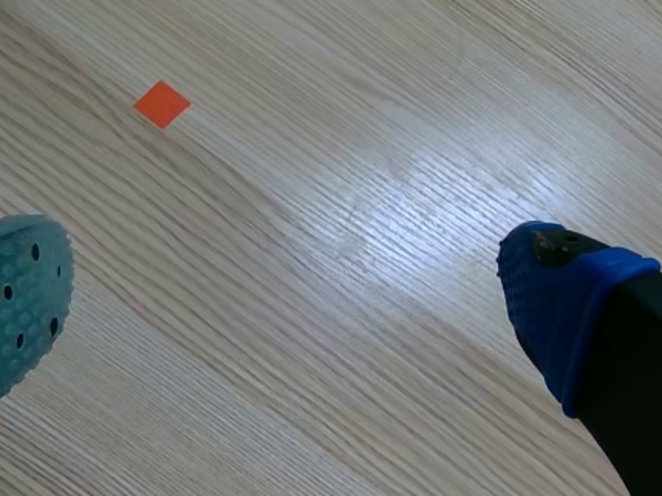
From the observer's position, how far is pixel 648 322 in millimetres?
83

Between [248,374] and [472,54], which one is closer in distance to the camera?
[248,374]

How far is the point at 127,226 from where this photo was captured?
282 millimetres

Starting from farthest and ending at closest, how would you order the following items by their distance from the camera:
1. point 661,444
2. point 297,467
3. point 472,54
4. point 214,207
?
point 472,54 → point 214,207 → point 297,467 → point 661,444

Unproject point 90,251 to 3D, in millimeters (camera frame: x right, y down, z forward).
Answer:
(-109, 1, 276)

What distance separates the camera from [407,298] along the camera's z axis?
0.302 metres

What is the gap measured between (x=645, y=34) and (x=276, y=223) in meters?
0.276

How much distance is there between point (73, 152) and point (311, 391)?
158mm

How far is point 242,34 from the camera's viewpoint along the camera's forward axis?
1.046 ft

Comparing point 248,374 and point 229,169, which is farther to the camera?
point 229,169

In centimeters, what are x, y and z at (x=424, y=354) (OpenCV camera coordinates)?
(4.6, 5.2, 29.7)

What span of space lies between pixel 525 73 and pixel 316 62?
12.6 cm

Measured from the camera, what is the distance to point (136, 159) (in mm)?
291

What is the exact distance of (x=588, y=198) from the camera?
1.114 feet

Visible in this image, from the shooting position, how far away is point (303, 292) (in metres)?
0.292

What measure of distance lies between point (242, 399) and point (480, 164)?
0.577ft

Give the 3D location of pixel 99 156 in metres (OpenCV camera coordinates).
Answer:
(-0.110, -0.043, 0.287)

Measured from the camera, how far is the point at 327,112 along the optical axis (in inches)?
12.53

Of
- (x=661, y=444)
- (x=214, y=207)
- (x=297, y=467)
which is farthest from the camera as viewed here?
(x=214, y=207)

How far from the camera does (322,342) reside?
0.946 feet

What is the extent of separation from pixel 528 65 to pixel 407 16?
0.256 feet

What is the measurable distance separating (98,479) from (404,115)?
0.752ft

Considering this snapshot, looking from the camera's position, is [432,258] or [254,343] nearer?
[254,343]
